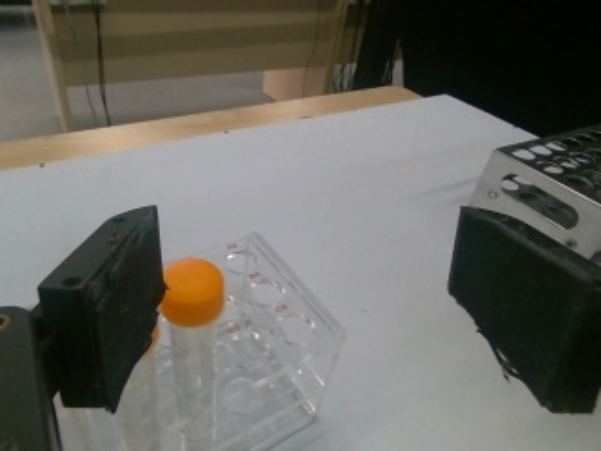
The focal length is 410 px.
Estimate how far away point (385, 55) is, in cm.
153.6
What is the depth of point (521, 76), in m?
1.13
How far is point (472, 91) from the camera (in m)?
1.29
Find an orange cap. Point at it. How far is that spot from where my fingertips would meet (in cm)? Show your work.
Where the fingertips would meet: pixel (300, 232), depth ≈ 11.2 cm
Orange cap: pixel (190, 307), depth ≈ 12.5 cm
Ahead = object depth - fingertip depth = 12.5 - 11.2 = 1.3 cm
Right of the fingertips ≈ -3.2 cm
Down from the fingertips ≈ 2.3 cm
Straight-line distance = sqrt(ahead^2 + right^2 + down^2) = sqrt(1.3^2 + (-3.2)^2 + 2.3^2) = 4.1 cm
